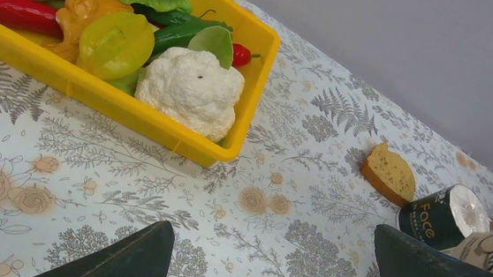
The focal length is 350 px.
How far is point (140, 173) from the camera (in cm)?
39.1
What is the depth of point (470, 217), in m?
0.52
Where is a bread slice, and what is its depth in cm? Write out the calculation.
Pixel: (385, 169)
Edges: (369, 154), (413, 197)
Size in the image = √((413 - 369)² + (197 - 154)²) = 62 px
True size ≈ 11.0 cm
Distance = focal length × true size / size in the image = 350 × 11.0 / 62 = 62.1 cm
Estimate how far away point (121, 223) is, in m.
0.36
